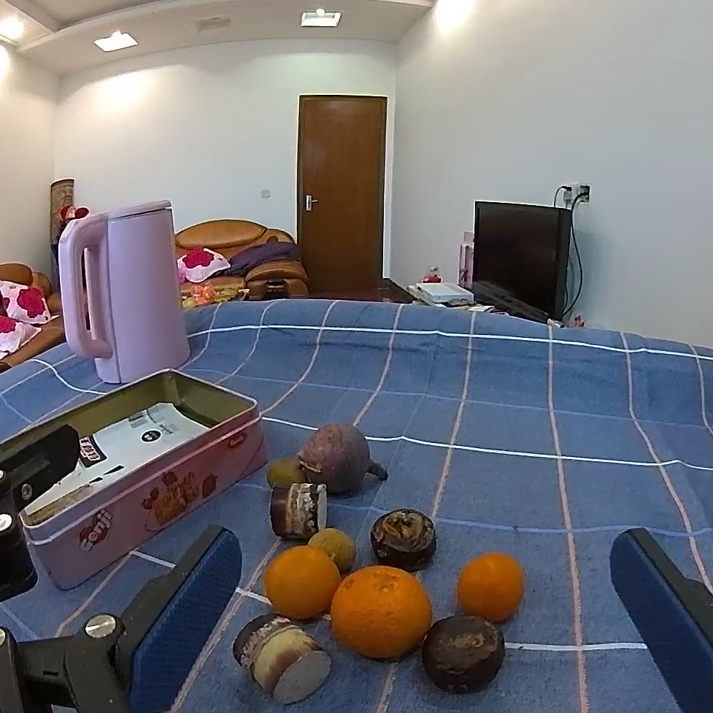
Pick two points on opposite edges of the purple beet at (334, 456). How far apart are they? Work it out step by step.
Actual size ≈ 4.8 cm
Edges: (317, 429), (355, 489)
Size in pixels = √((355 - 317)² + (489 - 429)²) = 71 px
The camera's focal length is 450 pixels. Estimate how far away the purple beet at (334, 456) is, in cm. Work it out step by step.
Distance = focal length · actual size / size in pixels = 450 · 4.8 / 71 = 30.4 cm
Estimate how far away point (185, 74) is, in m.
2.989
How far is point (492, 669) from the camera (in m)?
0.165
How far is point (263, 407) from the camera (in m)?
0.415
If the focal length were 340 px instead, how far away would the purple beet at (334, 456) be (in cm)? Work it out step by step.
Distance = focal length · actual size / size in pixels = 340 · 4.8 / 71 = 23.0 cm
